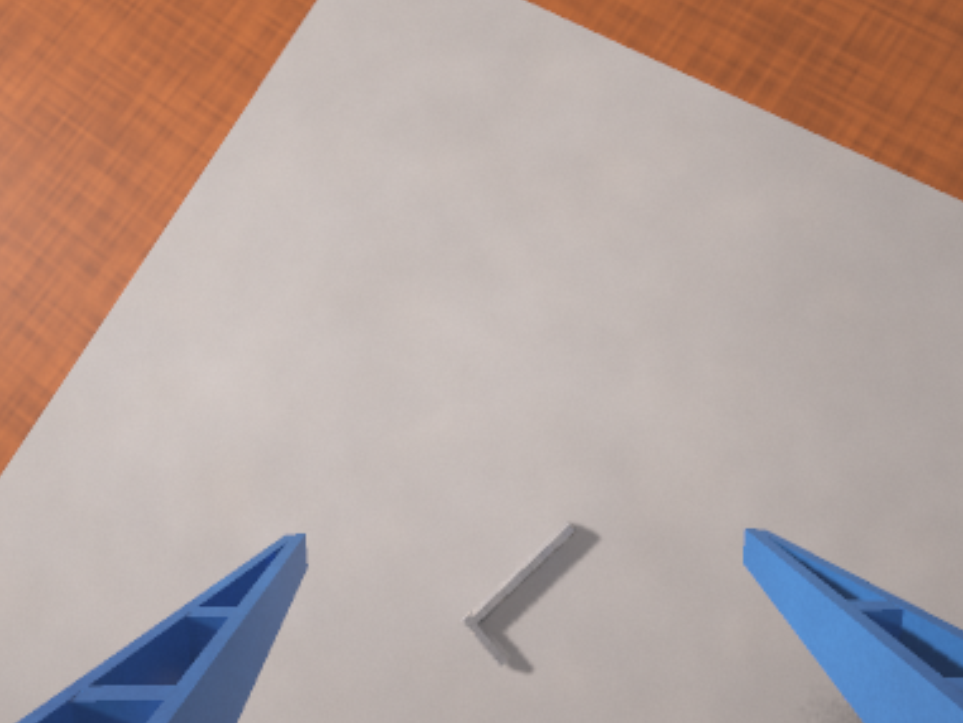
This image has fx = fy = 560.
- Does pixel [883, 261] appear on the right-hand side relative to the gripper? Return a boolean.
- true
- What's the z-distance of the hex key from the camera?
- 169 millimeters, roughly.
- Is the hex key on the gripper's line, within 16 millimeters? Return a boolean.
- false
- How far is pixel [883, 261] in front of your fingers, counting only the direction they point?
- It's 70 millimeters.
